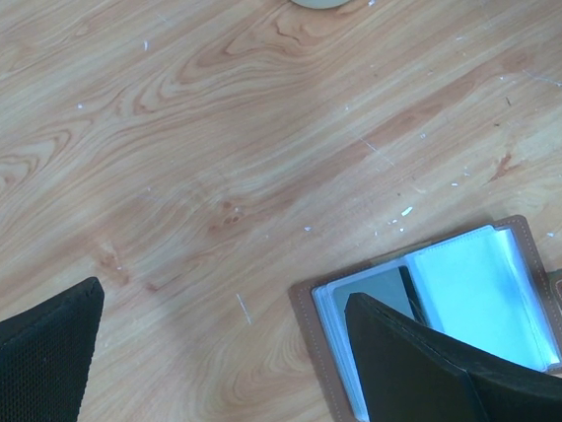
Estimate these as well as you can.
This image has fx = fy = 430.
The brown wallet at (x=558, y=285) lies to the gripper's right.
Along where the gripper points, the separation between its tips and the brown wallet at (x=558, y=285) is 61 mm.
